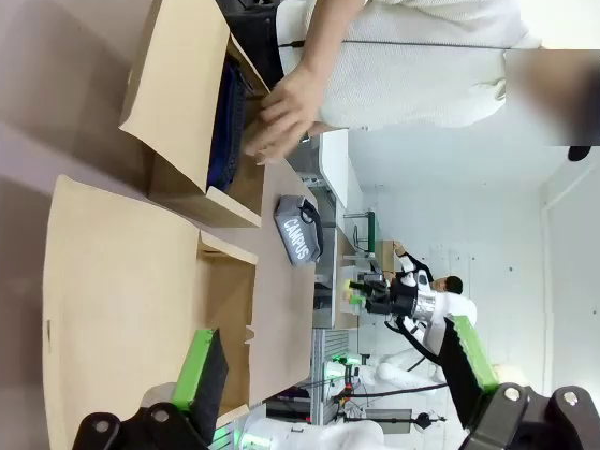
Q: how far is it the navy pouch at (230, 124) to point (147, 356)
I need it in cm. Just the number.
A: 32.8
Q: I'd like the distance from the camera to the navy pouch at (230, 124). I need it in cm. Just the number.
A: 52.3
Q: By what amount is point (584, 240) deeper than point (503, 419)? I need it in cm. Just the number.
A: 225.8
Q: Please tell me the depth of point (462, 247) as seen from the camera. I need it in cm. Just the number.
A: 339.9
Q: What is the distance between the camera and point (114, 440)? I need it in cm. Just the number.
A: 8.0
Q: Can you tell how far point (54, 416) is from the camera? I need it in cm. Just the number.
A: 21.1
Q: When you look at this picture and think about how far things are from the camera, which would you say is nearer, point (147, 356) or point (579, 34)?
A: point (147, 356)
